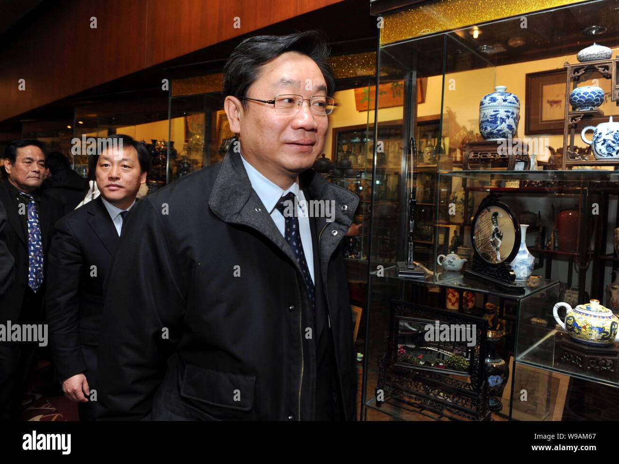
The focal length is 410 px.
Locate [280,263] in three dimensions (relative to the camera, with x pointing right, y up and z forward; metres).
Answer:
(-0.07, -0.08, 1.07)

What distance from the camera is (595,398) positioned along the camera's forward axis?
6.20 ft

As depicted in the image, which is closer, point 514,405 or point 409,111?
point 514,405

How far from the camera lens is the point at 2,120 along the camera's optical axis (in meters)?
7.38

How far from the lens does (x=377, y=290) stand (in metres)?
2.26

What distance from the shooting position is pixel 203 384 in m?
1.00

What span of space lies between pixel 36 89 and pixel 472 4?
20.6 feet

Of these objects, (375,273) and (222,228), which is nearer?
(222,228)

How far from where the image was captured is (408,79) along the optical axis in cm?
232

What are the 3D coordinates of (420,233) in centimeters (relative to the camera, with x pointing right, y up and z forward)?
(62, -1, 229)

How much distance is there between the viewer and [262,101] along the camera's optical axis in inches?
43.0

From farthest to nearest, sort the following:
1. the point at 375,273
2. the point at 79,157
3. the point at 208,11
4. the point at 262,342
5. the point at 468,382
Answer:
1. the point at 79,157
2. the point at 208,11
3. the point at 375,273
4. the point at 468,382
5. the point at 262,342

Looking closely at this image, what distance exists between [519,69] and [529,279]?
39.9 inches

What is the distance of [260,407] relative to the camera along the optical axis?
3.29 ft

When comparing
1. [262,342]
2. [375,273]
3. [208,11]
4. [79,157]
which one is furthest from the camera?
[79,157]

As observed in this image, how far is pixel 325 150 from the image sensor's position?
10.4 feet

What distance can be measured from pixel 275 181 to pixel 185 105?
308 cm

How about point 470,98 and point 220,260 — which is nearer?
point 220,260

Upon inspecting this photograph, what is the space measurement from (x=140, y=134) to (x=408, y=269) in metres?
3.82

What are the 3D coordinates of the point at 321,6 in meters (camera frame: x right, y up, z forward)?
(0.07, 1.27, 2.32)

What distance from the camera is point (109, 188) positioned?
1979 mm

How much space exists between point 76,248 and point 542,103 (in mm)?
2258

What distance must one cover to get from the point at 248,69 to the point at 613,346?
164 cm
